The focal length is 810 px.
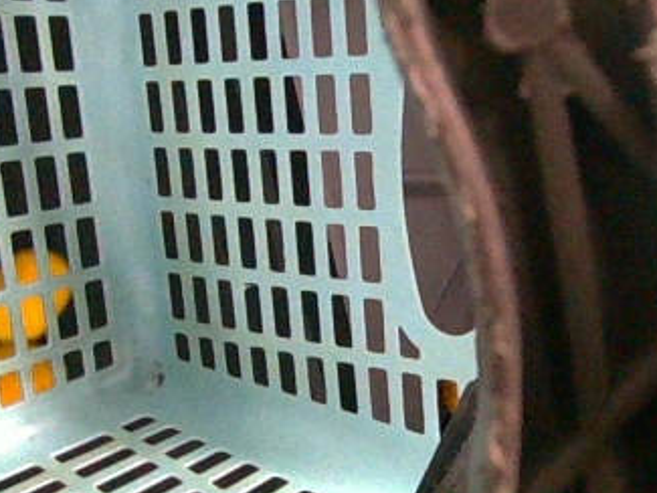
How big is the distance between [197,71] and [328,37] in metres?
0.064

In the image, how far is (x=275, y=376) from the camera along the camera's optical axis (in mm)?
331

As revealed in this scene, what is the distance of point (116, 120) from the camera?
1.131 ft

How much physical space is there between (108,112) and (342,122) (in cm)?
11.0

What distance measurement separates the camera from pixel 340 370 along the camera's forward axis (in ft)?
1.015

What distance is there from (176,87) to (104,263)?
0.081m

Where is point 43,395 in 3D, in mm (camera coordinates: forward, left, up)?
(344, 114, -60)

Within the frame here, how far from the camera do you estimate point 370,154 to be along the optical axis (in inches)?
11.24

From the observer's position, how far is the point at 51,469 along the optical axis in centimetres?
32.6

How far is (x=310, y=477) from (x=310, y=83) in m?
0.147

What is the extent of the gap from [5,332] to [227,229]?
9.3 cm

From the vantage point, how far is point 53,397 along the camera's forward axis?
34.7cm

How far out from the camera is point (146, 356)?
368 millimetres

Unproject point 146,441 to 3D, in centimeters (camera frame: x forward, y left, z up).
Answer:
(34.4, 7.3, -8.0)

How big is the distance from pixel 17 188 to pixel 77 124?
35 mm

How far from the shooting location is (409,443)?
0.956 ft

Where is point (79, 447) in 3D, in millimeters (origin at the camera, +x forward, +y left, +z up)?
(342, 99, -81)

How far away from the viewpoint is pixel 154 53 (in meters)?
0.333
